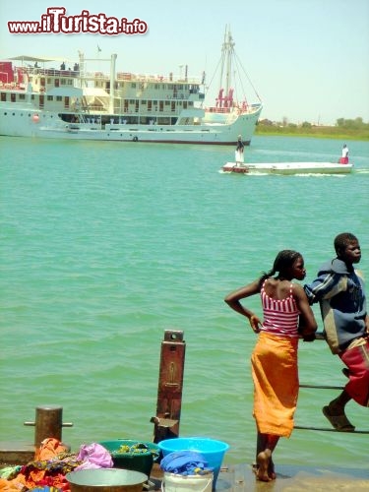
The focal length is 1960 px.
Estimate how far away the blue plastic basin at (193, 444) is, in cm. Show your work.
Opposite edges: (157, 445), (221, 466)
Real size: about 35.5 cm
Size in pixels = sqrt((221 - 157)^2 + (466 - 445)^2) = 67 px
Depth = focal length * real size / size in pixels = 1960 * 35.5 / 67 = 1038.5 cm
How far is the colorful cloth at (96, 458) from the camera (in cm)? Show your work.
Opposite edges: (76, 457), (112, 457)
Real size: about 17.9 cm
Size in pixels = 112 - 76 = 36 px
Depth = focal length * real size / size in pixels = 1960 * 17.9 / 36 = 974.6 cm
